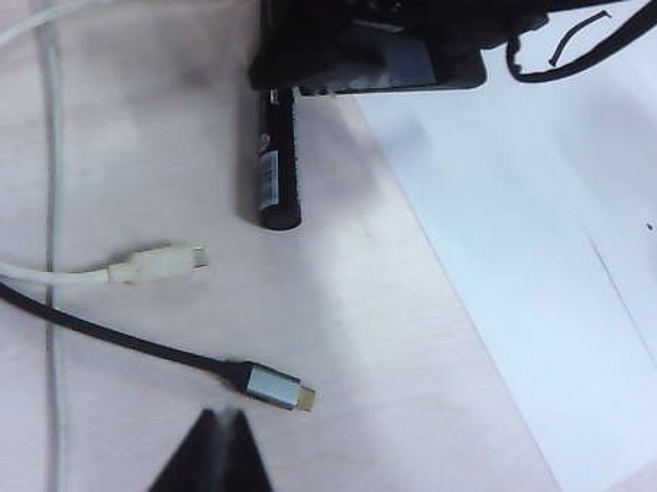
> Robot, how far forward along the gripper's axis is the white paper sheet at pixel <553, 193> from your fingertips? No need to be exact.
23 centimetres
> In the left-right direction, how far is the white paper sheet at pixel <553, 193> from the fingers? No need to be exact.
right 14 centimetres
